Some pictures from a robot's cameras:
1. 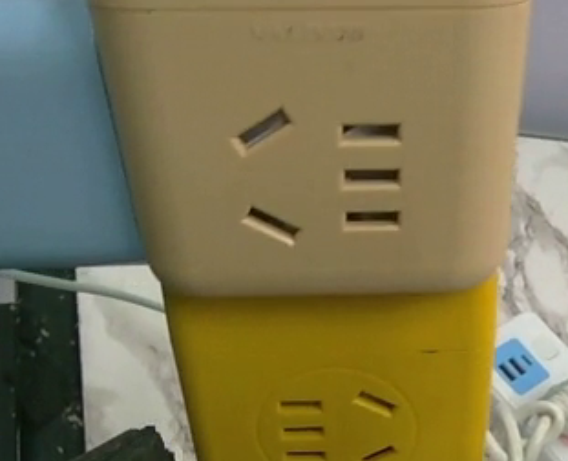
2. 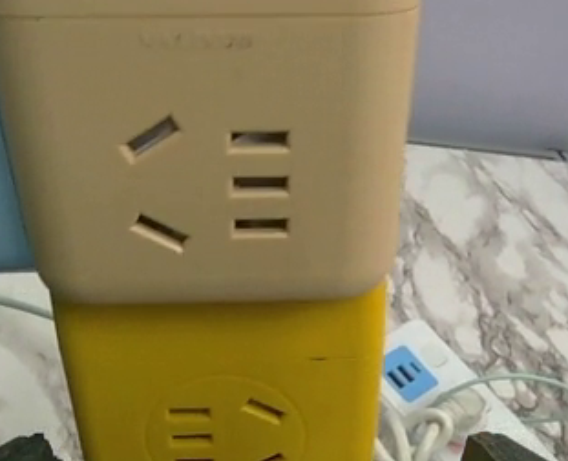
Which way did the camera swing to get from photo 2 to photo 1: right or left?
left

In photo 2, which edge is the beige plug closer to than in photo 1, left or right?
left

